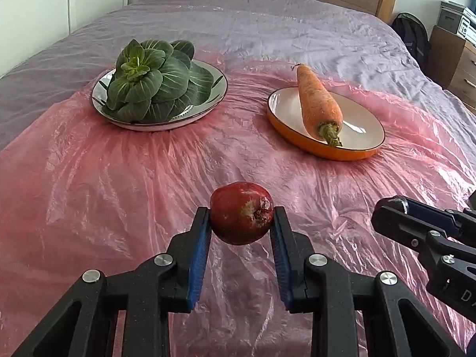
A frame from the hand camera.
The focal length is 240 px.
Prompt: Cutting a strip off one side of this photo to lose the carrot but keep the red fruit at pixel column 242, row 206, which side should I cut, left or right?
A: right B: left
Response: A

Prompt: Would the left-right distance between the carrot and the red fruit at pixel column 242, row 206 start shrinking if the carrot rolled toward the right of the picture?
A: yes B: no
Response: B

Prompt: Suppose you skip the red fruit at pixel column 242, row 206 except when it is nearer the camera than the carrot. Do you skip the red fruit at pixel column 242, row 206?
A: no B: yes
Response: A

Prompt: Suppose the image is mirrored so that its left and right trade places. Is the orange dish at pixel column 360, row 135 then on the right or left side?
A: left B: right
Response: A

